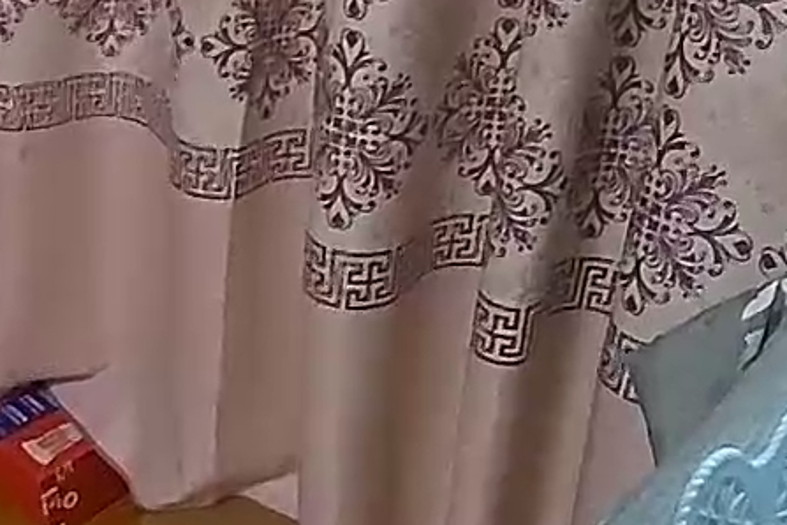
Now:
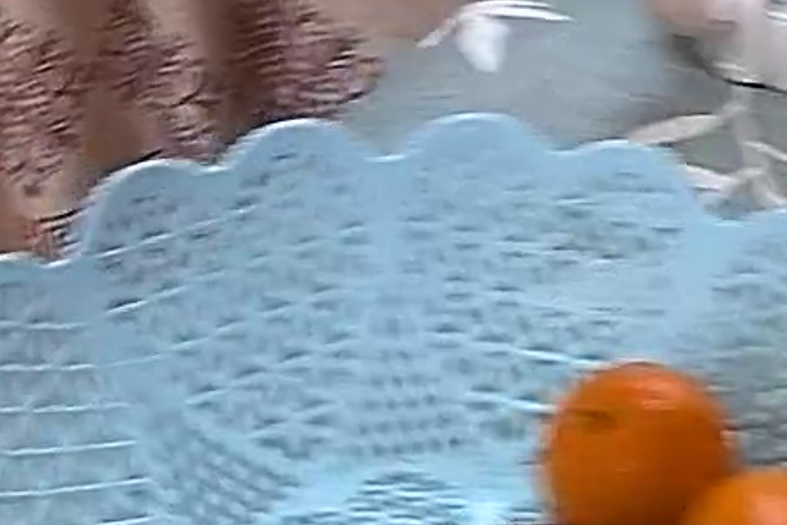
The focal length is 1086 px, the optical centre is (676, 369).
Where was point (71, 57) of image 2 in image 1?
[415, 105]
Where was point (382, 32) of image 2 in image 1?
[746, 181]
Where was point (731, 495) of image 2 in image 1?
out of view
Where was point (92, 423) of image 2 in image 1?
out of view
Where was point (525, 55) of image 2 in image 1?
out of view
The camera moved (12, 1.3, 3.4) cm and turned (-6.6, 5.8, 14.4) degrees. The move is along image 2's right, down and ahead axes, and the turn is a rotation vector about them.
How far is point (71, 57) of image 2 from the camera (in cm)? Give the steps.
Same point in image 1: (415, 105)
Lens distortion: too large to triangulate
Estimated depth ≈ 66.4 cm
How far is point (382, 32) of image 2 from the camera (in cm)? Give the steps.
Same point in image 1: (746, 181)
Lens distortion: too large to triangulate
Estimated depth ≈ 63.2 cm
